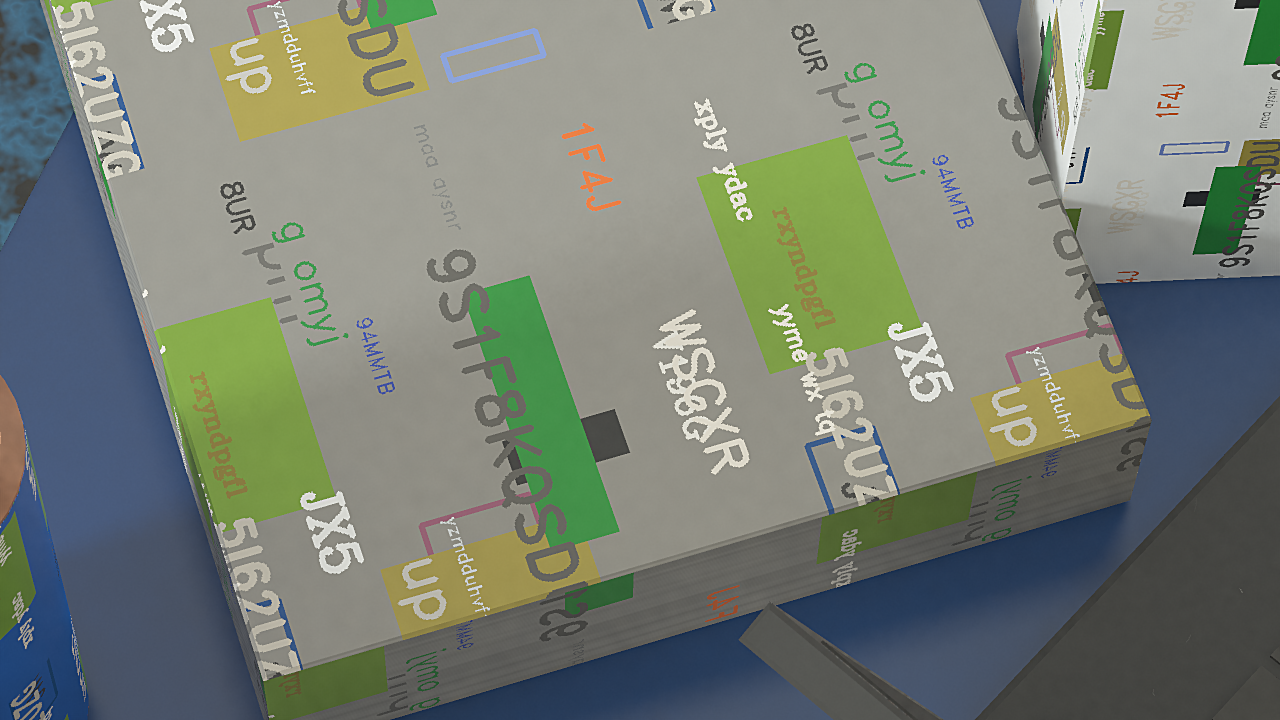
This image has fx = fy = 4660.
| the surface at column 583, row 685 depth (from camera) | 96.6 centimeters |
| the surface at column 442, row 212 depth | 96.6 centimeters |
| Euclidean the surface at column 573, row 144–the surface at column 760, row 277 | 4.9 centimeters |
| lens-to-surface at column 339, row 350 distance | 95.2 centimeters |
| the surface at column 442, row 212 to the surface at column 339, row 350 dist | 3.8 centimeters |
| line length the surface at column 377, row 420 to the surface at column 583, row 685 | 7.2 centimeters |
